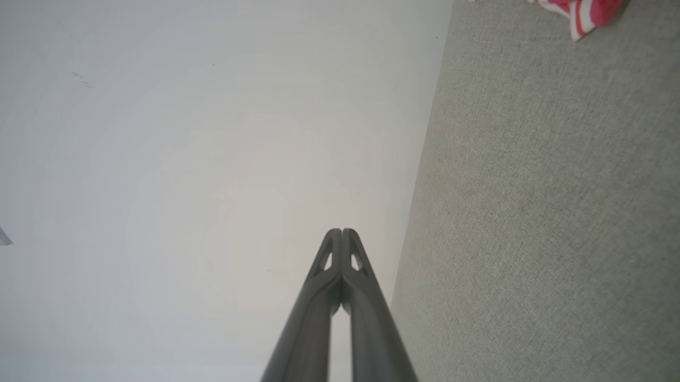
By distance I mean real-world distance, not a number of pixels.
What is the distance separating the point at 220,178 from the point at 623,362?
2.026ft

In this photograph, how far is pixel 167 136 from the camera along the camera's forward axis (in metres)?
0.53

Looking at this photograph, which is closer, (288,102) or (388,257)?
(288,102)

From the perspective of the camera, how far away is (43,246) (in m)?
0.60

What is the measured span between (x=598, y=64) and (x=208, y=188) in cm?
62.8

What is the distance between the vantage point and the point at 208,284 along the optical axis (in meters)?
0.71

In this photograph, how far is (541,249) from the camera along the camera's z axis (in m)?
0.15

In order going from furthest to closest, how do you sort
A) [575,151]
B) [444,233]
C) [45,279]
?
[45,279], [444,233], [575,151]

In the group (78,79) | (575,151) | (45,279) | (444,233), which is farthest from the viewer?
(45,279)

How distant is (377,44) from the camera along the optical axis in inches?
19.05

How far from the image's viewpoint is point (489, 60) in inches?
8.11

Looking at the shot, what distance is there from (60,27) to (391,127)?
636 millimetres

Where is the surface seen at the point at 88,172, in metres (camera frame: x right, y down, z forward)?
(-0.529, -0.039, 0.538)

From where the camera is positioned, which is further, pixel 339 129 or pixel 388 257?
pixel 388 257

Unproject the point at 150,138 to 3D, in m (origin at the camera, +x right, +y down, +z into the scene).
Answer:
(-0.384, -0.106, 0.528)

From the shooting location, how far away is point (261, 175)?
58.5 cm

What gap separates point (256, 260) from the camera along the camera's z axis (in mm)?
684

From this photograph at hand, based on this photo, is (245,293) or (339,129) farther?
(245,293)

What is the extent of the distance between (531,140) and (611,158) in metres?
0.05

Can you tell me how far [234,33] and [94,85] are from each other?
0.941ft

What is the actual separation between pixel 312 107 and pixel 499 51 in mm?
386

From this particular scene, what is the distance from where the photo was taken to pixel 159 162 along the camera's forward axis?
55.1 cm

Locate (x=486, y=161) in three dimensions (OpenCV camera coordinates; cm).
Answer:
(11.8, -2.3, 20.6)
